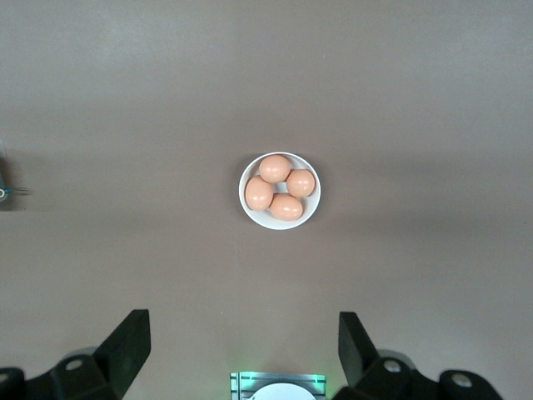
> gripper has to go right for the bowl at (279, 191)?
yes
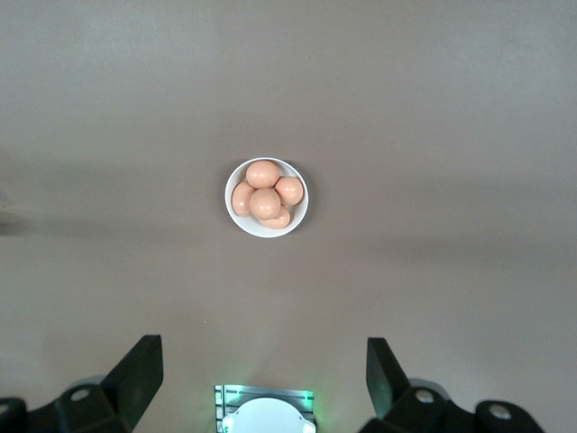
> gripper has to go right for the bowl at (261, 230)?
no
